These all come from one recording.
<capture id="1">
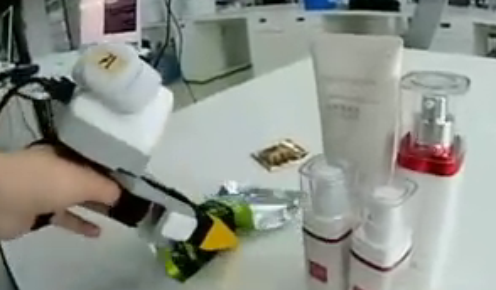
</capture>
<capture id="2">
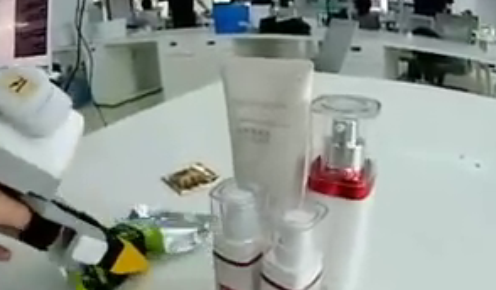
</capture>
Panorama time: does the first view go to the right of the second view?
no
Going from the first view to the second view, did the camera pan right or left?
right
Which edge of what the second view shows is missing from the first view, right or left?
right
